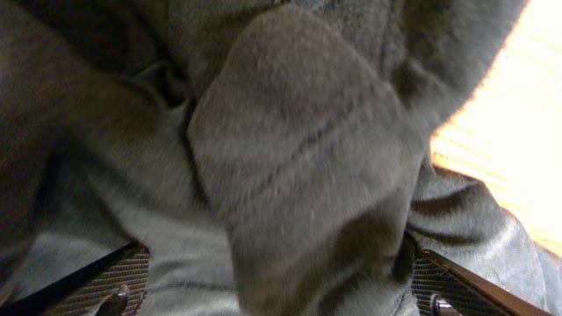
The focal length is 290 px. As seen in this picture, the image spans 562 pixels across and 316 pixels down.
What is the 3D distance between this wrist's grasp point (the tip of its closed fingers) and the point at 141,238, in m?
0.055

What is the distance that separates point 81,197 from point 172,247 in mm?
38

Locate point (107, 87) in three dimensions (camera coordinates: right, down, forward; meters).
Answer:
(-0.056, -0.023, 0.091)

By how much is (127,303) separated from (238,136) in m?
0.062

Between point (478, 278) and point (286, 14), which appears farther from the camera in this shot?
point (286, 14)

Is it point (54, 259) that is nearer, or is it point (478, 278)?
point (478, 278)

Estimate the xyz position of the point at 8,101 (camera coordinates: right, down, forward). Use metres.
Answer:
(-0.081, -0.017, 0.084)

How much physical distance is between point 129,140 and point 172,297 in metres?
0.076

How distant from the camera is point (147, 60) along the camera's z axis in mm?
91

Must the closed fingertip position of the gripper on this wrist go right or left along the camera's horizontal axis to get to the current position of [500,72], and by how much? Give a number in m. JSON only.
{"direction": "right", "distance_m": 0.102}

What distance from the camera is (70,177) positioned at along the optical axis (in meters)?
0.097

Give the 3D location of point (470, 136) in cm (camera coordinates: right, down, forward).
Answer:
(9.4, -1.1, 14.2)

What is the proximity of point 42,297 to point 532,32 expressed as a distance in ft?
0.638

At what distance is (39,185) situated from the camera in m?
0.095

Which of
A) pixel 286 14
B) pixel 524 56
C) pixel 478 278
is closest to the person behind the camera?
pixel 478 278

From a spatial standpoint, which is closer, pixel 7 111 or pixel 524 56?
pixel 7 111

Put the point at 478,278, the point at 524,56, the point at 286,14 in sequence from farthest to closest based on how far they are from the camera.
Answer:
the point at 524,56 > the point at 286,14 > the point at 478,278

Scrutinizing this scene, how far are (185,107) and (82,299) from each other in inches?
2.42

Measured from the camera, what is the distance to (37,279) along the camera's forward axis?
0.344 ft

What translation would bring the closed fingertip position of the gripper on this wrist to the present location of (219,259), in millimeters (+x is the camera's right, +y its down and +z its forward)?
(-27, 11, 30)

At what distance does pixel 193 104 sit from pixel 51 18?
0.146 ft

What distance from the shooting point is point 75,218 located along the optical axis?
3.97 inches

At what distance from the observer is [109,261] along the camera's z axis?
7.7 cm

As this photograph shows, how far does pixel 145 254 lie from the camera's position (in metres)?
0.095

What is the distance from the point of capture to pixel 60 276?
0.351ft

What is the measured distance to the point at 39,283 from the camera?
0.348 feet

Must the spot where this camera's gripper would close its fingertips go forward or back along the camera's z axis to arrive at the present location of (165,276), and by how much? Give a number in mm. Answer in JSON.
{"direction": "forward", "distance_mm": 28}
